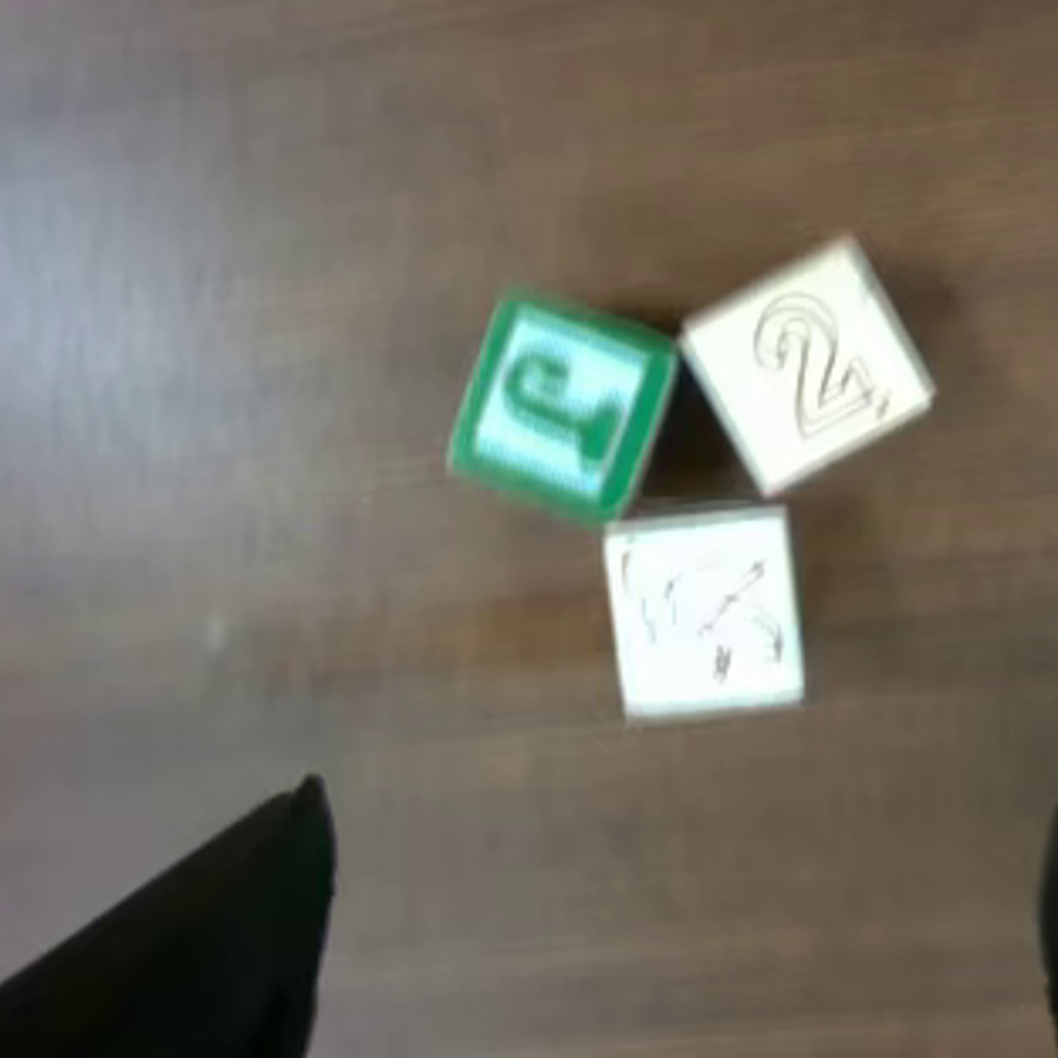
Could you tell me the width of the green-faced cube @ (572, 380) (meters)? 0.030m.
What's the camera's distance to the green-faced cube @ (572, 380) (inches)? 6.9in.
